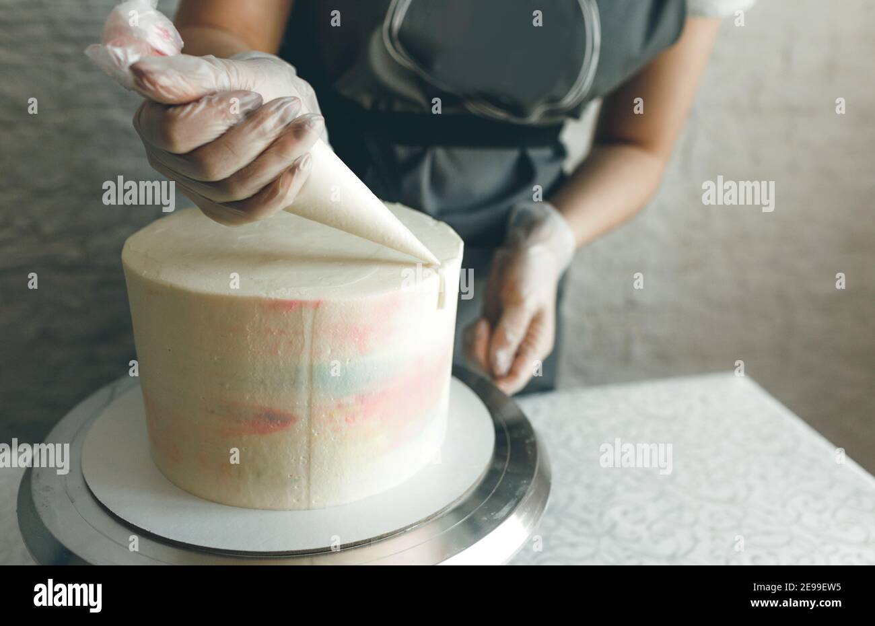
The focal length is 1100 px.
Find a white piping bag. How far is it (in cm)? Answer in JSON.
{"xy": [351, 206], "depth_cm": 60.4}
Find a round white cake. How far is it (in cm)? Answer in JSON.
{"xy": [289, 355], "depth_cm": 59.0}
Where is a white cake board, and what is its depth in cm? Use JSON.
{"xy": [274, 529], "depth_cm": 60.2}
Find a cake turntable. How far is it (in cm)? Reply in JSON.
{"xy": [364, 530], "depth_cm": 60.4}
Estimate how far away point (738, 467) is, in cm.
77.1
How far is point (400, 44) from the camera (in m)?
0.78
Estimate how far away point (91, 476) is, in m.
0.63
